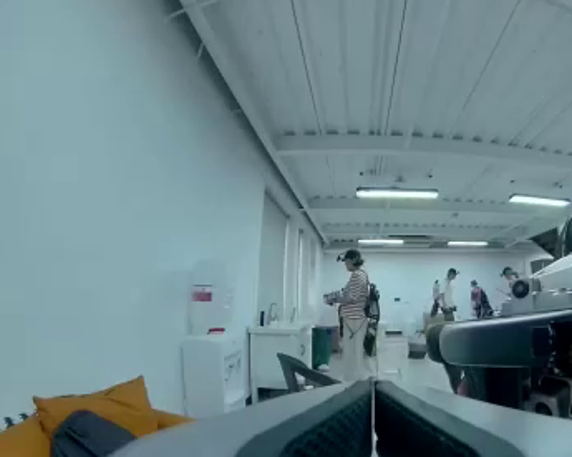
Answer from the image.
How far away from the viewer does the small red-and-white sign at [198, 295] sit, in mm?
1539 mm
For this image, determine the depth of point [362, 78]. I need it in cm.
189 cm
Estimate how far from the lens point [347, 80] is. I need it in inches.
76 in
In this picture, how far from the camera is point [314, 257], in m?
4.37 m
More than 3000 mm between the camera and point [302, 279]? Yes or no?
yes
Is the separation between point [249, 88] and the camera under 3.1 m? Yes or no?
yes
